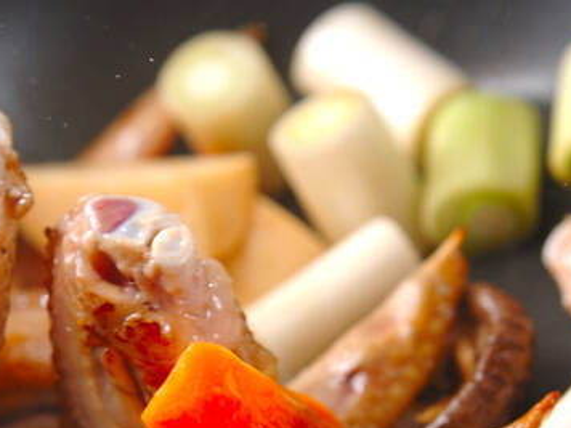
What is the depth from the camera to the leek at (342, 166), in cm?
59.2
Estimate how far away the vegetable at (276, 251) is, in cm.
58.8
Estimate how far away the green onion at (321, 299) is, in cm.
56.7
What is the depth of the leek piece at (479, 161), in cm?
58.0
